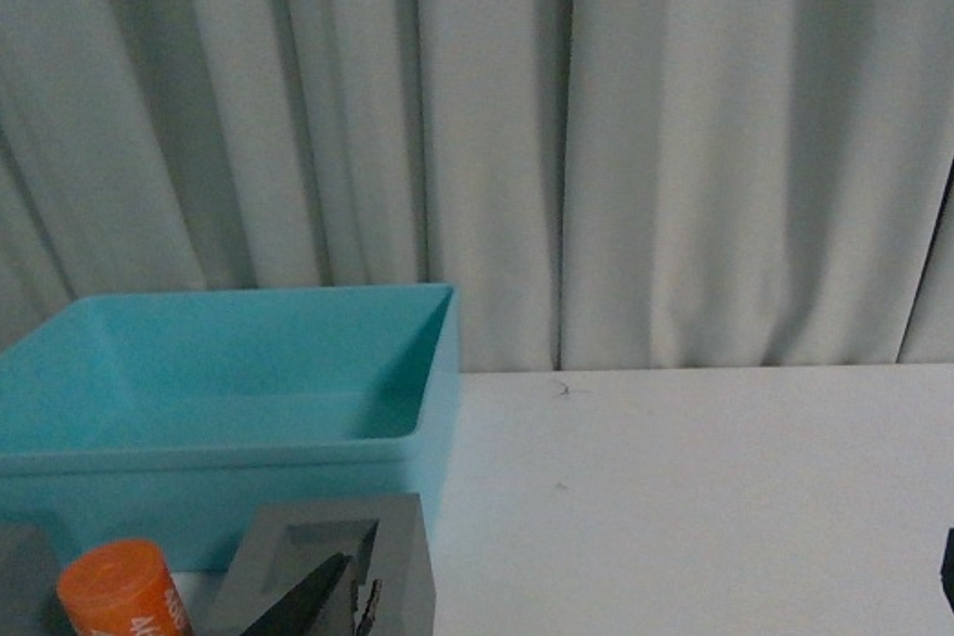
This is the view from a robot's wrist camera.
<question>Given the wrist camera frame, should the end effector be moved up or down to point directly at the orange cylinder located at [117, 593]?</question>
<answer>Down</answer>
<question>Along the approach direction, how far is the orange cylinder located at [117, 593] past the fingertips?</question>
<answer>7 in</answer>
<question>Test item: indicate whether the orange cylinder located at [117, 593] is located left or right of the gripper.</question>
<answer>Left</answer>
